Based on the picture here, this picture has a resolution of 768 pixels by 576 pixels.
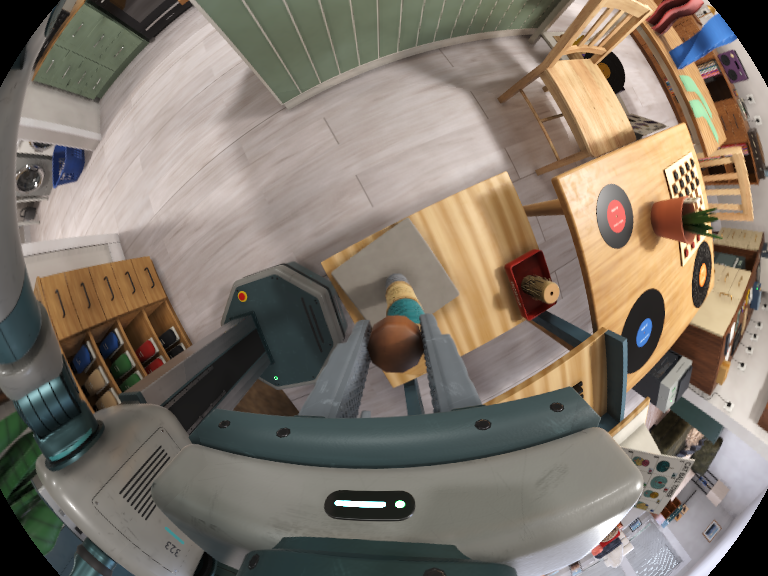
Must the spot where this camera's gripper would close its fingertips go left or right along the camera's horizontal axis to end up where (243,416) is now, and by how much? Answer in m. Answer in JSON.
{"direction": "left", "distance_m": 0.059}

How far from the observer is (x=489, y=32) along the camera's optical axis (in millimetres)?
901

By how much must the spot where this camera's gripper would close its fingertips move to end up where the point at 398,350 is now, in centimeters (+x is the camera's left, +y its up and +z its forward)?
(0.0, -0.6, -3.9)

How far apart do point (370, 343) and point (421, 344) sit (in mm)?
34

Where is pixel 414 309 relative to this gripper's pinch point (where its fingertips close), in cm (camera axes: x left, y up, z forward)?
(-3.2, 0.5, 14.6)

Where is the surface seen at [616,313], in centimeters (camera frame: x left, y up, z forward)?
(-66.2, -7.3, 53.4)

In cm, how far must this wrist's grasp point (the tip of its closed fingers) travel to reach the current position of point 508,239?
61.6

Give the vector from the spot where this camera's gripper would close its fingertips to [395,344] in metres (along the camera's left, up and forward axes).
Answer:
(0.002, -0.002, -0.040)

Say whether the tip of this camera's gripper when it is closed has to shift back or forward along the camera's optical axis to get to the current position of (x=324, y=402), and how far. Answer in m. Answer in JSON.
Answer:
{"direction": "back", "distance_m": 0.107}

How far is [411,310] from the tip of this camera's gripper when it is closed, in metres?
0.138

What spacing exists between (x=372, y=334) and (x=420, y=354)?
0.035 metres

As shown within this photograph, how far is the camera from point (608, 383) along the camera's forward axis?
50.5 cm

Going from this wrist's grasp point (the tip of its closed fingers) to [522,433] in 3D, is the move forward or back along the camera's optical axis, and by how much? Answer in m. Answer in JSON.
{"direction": "back", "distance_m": 0.151}

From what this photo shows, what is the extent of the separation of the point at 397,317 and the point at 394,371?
0.038 m

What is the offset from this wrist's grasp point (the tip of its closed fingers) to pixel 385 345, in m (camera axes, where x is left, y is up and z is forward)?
(0.009, -0.003, -0.039)

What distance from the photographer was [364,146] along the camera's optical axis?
1.133 meters

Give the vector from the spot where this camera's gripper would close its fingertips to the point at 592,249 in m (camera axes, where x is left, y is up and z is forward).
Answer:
(-0.508, 0.130, 0.294)

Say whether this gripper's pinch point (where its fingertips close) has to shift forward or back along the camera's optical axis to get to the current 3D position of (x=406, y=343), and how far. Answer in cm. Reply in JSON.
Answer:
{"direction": "back", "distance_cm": 3.9}

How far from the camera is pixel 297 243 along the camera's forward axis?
1226 millimetres

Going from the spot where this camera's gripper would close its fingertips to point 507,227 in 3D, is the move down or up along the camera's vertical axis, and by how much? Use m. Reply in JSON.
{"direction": "up", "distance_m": 0.207}
